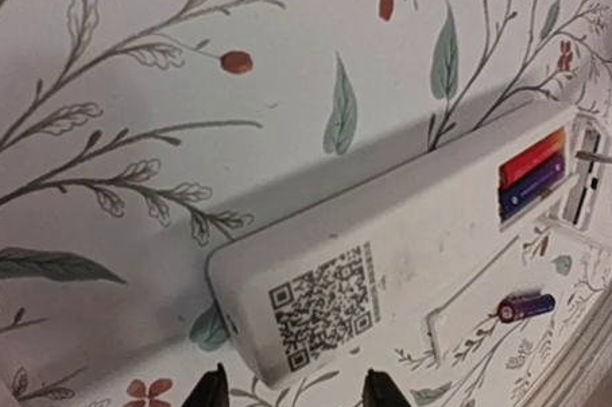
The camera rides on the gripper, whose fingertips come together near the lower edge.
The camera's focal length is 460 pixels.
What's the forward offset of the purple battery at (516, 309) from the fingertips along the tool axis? Approx. 7.4 cm
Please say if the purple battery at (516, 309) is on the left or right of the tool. Right
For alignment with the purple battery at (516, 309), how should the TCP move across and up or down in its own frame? Right by 9.9 cm, down by 5.3 cm
